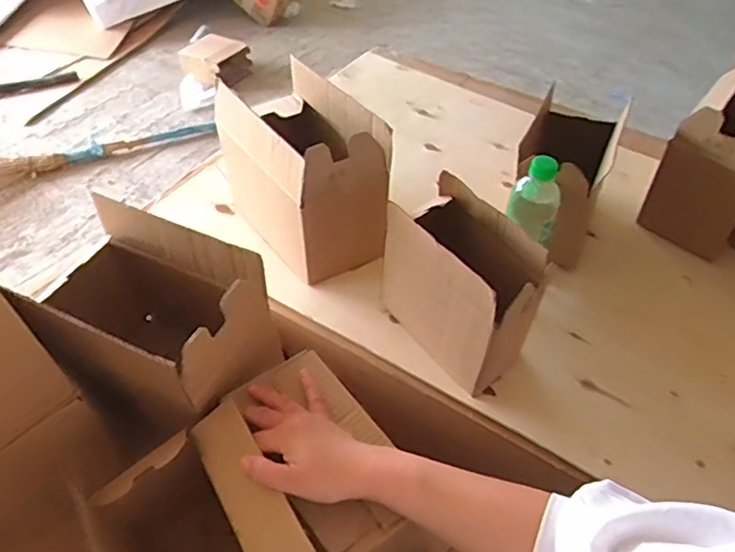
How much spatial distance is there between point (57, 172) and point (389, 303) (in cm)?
208.8

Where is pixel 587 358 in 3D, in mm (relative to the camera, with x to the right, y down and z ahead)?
(292, 109, 788)

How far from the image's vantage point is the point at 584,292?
2.868 ft

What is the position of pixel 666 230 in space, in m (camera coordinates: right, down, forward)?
(0.478, -0.072, 0.950)

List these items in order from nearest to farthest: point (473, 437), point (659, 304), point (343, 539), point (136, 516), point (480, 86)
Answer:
point (343, 539) → point (136, 516) → point (473, 437) → point (659, 304) → point (480, 86)

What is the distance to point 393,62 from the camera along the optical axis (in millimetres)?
1332

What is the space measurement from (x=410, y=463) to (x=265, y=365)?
0.716 feet

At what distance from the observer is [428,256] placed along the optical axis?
2.314 ft

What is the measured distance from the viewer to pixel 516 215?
0.80 meters

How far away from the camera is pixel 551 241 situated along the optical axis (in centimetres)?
87.2

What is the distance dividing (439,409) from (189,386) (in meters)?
0.34

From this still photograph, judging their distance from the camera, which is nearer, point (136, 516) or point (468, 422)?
point (136, 516)

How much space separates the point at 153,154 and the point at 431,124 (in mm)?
1748

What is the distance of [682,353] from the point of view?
0.80 m

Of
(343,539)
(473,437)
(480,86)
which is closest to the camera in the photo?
(343,539)

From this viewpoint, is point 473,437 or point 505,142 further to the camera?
point 505,142

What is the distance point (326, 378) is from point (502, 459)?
0.27 meters

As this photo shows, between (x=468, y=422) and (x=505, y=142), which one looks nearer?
(x=468, y=422)

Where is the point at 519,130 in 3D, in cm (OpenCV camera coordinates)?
(30.1, -28.9, 117.9)

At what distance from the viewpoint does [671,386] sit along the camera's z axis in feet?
2.51

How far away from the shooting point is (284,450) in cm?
50.5

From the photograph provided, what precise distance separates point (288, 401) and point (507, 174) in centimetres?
69.4

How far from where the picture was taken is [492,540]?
45.9 centimetres
